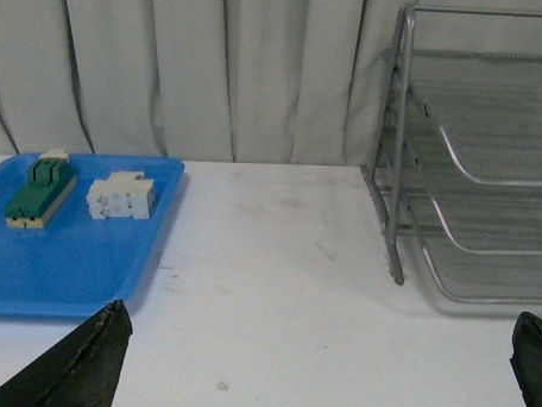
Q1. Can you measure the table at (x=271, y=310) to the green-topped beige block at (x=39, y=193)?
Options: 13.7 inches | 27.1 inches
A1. 13.7 inches

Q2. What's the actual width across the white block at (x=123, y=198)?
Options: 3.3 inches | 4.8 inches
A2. 3.3 inches

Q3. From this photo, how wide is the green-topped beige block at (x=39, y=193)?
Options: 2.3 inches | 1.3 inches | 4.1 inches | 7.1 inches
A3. 2.3 inches

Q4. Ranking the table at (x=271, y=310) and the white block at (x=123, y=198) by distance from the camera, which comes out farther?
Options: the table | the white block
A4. the white block

